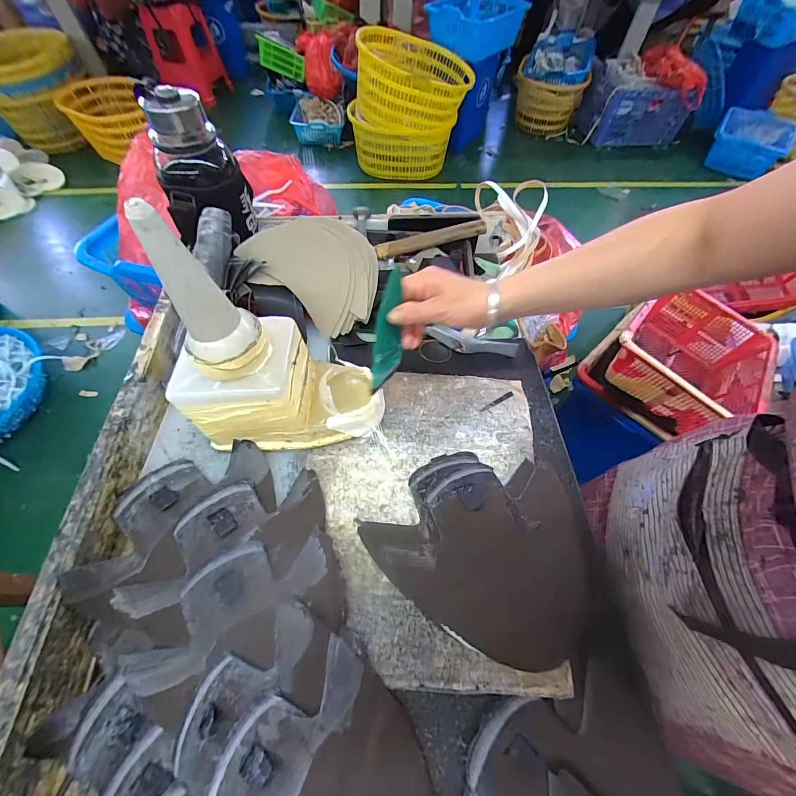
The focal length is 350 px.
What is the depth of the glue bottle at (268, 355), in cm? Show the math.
Edge pixels: (124, 213), (383, 408)
Real size ≈ 32.0 cm
Size in pixels = sqrt((383 - 124)^2 + (408 - 213)^2) = 324 px
Distance = focal length * real size / size in pixels = 350 * 32.0 / 324 = 34.6 cm
